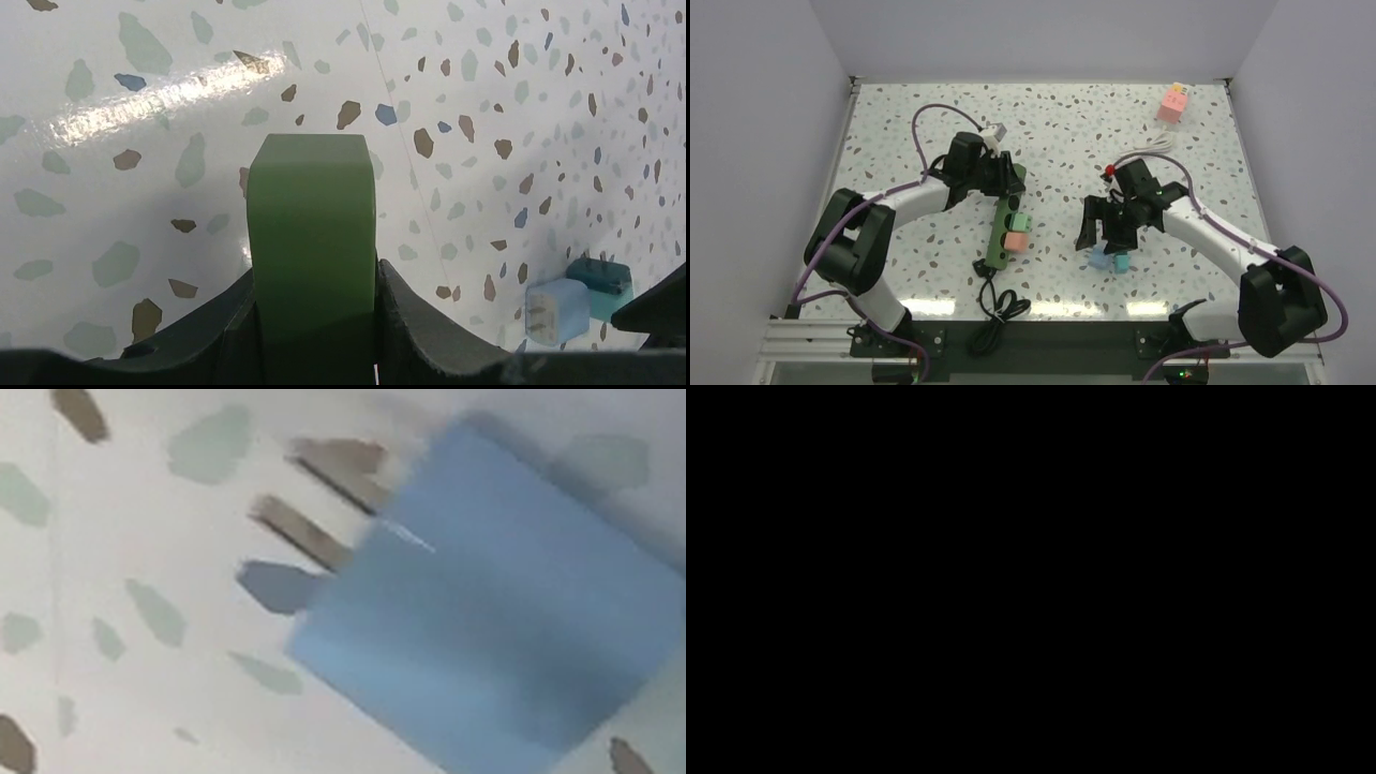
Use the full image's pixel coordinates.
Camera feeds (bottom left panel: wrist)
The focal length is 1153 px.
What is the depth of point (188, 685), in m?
0.231
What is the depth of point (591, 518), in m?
0.156
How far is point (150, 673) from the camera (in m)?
0.234
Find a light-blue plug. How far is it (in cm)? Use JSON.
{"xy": [488, 600], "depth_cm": 15.3}
